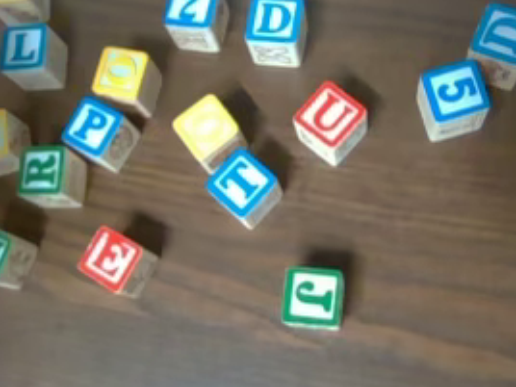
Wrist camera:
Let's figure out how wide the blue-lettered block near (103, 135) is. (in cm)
Approximately 4.1 cm.
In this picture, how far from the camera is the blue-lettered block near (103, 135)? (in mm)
Approximately 368 mm.
